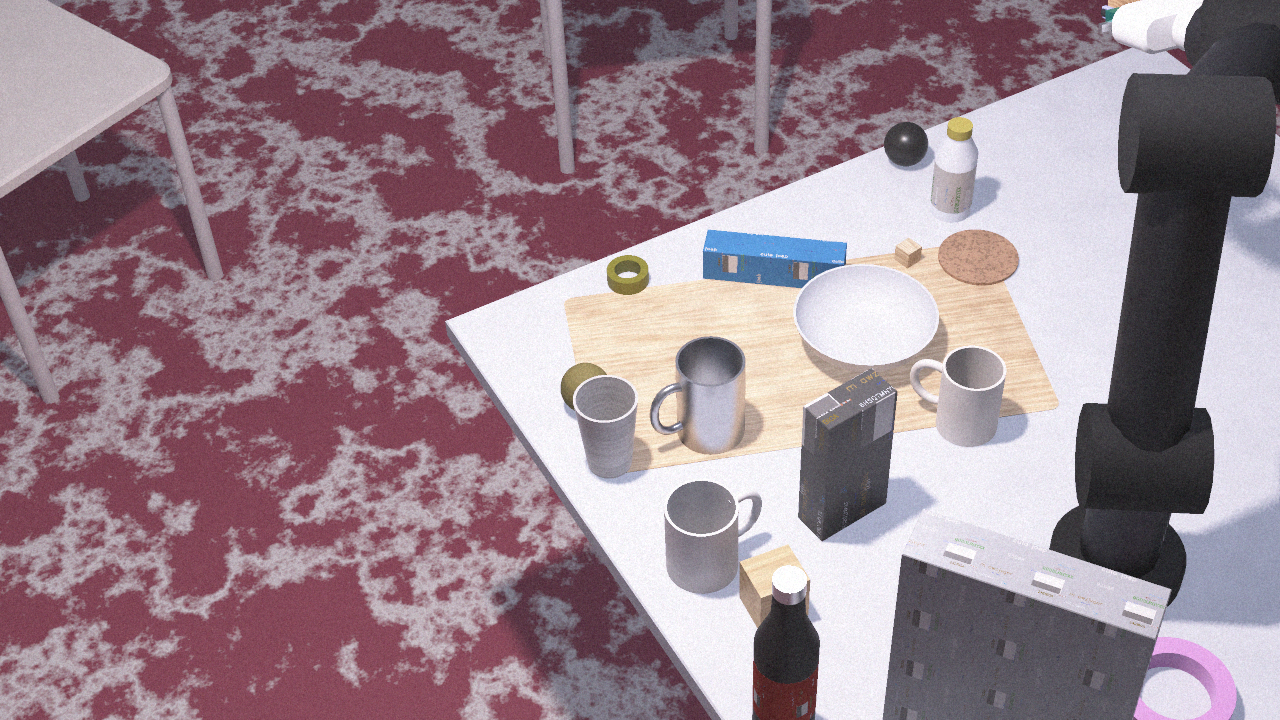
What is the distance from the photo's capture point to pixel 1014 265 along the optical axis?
6.990ft

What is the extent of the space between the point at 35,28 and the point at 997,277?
5.818 feet

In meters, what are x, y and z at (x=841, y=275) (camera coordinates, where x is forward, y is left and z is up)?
(2.080, -0.238, 0.100)

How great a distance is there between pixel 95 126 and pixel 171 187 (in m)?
0.597

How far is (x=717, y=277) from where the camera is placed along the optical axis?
213.2 cm

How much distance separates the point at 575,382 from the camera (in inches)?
76.91

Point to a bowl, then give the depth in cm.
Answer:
(865, 317), 207.6 cm

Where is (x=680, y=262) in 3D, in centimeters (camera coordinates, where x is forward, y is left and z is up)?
(216.2, -5.0, 12.0)

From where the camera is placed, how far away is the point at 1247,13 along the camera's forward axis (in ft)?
5.400

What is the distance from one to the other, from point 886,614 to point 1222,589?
1.128 ft

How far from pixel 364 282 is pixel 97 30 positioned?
63.1 cm

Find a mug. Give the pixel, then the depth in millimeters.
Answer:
(965, 394), 1879 millimeters

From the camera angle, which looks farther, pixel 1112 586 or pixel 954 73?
pixel 954 73

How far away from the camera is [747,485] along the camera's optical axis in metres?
1.909

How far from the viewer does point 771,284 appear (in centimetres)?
212.4

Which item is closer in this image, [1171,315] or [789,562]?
[1171,315]

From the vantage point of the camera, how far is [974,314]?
81.88 inches

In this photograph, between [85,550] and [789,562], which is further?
[85,550]

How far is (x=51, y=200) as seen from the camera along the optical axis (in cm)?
340.4
